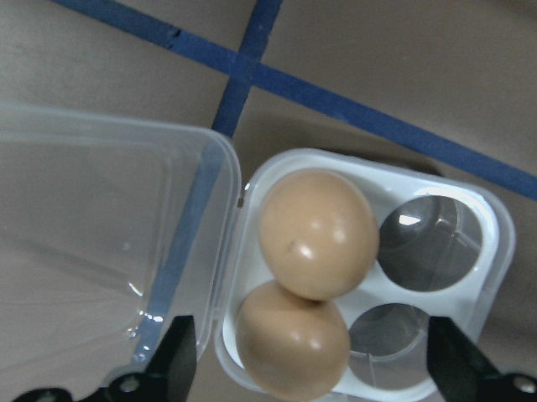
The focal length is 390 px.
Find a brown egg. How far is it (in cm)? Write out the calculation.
Pixel: (317, 222)
Endpoints: (288, 175), (347, 291)
Apparent span = √((347 - 288)² + (291 - 175)²) = 130 px
Physical span ≈ 4.4 cm
Distance = focal length × physical span / apparent span = 390 × 4.4 / 130 = 13.2 cm
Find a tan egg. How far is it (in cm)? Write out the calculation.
Pixel: (294, 342)
Endpoints: (237, 325), (346, 364)
Apparent span = √((346 - 237)² + (364 - 325)²) = 116 px
Physical span ≈ 4.2 cm
Distance = focal length × physical span / apparent span = 390 × 4.2 / 116 = 14.1 cm
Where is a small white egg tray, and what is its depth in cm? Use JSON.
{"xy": [388, 186], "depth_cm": 14.4}
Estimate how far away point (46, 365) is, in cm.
19.7
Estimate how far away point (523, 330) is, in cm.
19.0
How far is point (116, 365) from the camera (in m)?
0.197
